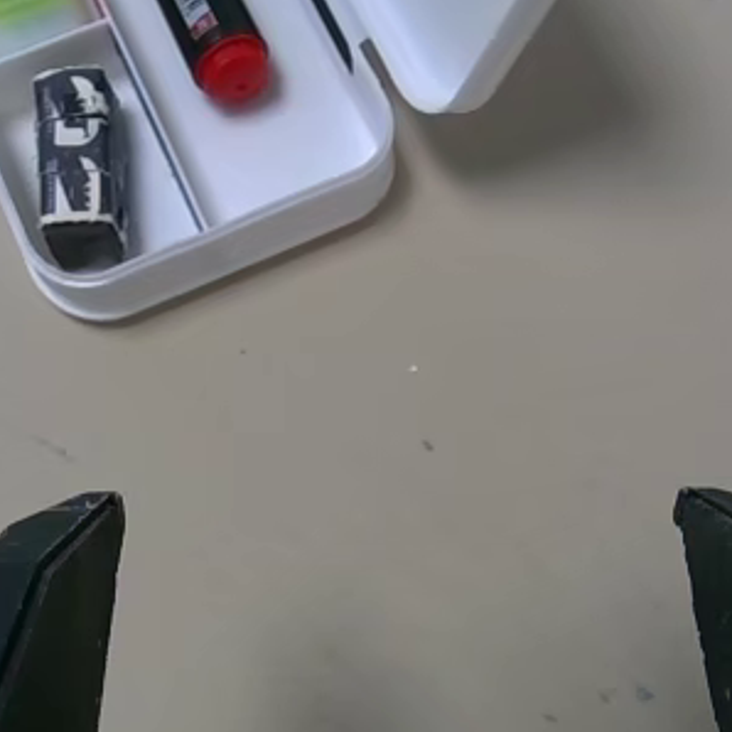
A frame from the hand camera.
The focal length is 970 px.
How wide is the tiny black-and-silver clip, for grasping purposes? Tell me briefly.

The width across the tiny black-and-silver clip works out to 0.017 metres.

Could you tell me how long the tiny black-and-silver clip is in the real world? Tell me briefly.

Measured along its longest side, the tiny black-and-silver clip is about 0.046 metres.

